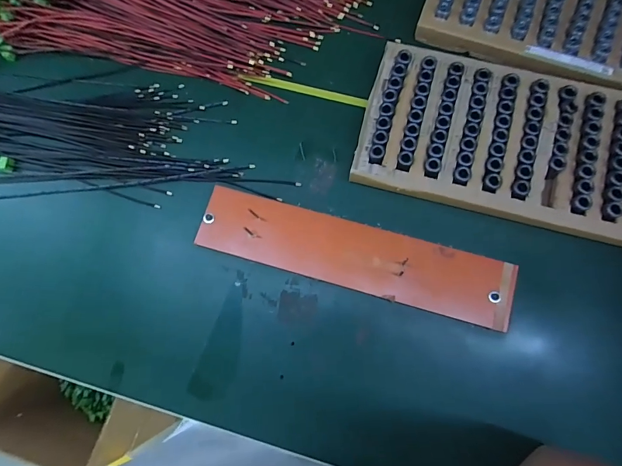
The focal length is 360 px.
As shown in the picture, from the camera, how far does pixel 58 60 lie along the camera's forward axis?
1.623 ft

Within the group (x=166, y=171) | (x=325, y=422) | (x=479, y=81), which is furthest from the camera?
(x=166, y=171)

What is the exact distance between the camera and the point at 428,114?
39.7cm

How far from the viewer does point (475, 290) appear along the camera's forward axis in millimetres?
372

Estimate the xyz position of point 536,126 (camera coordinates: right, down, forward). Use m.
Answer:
(0.247, -0.117, 0.378)

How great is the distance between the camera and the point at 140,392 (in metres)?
0.39

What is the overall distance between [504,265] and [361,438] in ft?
0.76

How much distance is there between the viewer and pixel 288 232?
40.8cm

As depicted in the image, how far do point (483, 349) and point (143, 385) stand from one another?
1.183 feet

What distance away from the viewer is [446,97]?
39.8 centimetres

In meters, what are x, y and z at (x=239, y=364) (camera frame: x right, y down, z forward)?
(-0.074, 0.139, 0.382)

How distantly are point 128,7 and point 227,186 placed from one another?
280 millimetres

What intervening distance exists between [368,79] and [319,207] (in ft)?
0.57

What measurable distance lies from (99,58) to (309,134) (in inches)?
11.71

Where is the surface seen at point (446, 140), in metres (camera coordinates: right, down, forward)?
(0.150, -0.101, 0.384)

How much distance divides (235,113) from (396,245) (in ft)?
0.84

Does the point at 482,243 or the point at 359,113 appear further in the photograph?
the point at 359,113

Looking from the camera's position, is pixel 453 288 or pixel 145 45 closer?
pixel 453 288

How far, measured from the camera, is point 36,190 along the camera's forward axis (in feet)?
1.50

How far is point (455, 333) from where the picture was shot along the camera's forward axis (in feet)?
1.22

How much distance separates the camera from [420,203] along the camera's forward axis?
39.5 centimetres

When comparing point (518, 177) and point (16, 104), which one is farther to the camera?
point (16, 104)

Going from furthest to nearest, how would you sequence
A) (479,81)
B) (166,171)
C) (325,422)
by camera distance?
(166,171) → (479,81) → (325,422)
